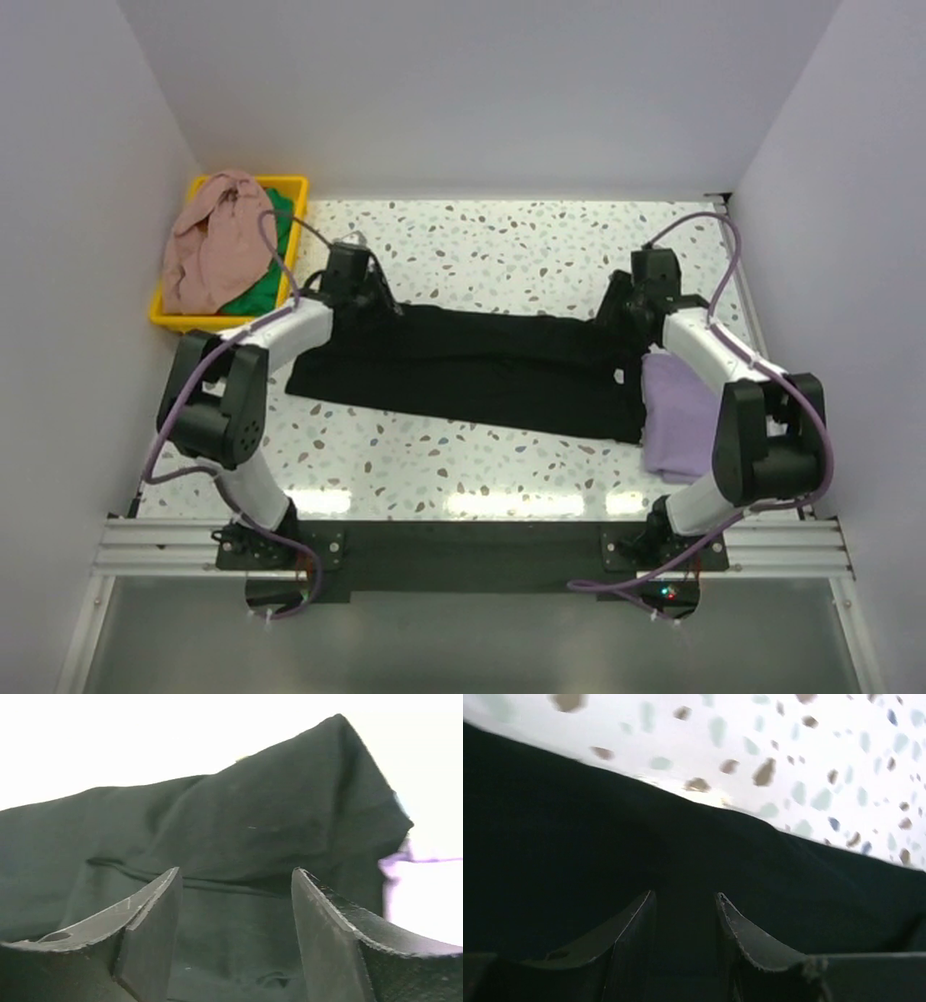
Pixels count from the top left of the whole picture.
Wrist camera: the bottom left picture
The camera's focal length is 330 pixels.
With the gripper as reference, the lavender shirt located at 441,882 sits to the right.
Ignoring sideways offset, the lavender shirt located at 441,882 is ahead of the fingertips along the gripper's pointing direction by 1.0 cm.
